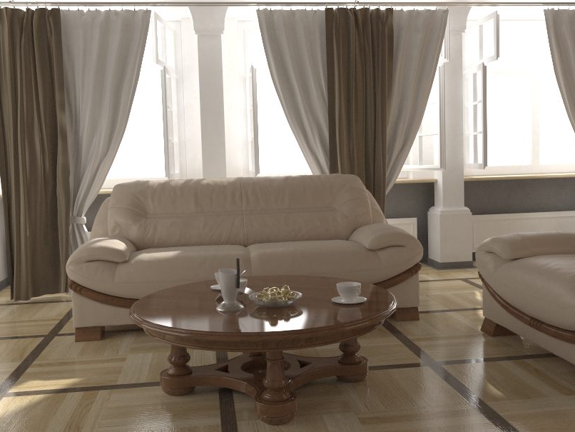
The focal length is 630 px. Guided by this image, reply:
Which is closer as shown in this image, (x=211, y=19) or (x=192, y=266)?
(x=192, y=266)

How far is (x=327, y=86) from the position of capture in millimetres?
5019

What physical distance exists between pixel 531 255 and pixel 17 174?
144 inches

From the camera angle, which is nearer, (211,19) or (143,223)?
(143,223)

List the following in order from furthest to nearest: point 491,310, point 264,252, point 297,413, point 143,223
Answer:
point 143,223, point 264,252, point 491,310, point 297,413

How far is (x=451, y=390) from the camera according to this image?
2707 mm

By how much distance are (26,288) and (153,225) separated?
4.48 ft

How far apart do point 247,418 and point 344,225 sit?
2022 mm

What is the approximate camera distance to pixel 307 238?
4.29 metres

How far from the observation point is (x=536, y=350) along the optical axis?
127 inches

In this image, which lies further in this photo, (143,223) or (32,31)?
(32,31)

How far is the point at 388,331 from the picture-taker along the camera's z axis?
3.66m

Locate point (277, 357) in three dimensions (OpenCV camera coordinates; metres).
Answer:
(-0.04, 0.54, 2.42)

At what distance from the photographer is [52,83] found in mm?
4785

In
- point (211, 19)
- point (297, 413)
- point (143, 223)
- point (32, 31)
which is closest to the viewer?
point (297, 413)

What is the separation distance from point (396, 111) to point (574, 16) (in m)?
1.74

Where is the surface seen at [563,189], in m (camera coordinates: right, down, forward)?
(2.69, -0.26, 6.20)

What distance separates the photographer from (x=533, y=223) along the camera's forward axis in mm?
6066

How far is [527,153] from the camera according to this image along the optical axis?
20.7 ft

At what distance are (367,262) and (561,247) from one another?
107 centimetres

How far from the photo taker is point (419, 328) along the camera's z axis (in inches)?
146

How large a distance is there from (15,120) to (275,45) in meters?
2.08

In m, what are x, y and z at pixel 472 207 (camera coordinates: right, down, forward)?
(1.78, -0.08, 6.09)
